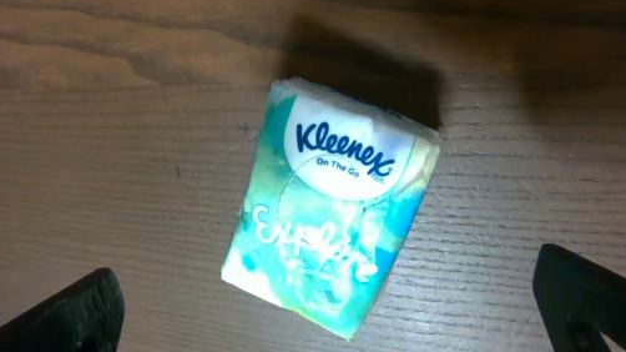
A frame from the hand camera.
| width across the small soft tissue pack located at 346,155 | 4.8 cm |
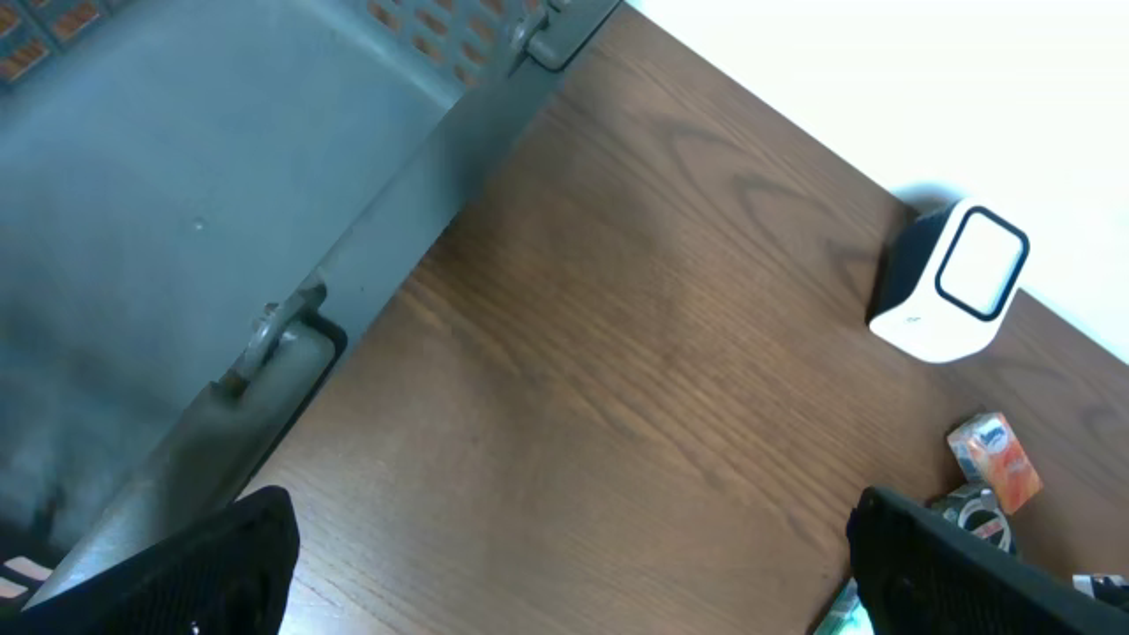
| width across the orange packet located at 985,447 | 5.5 cm |
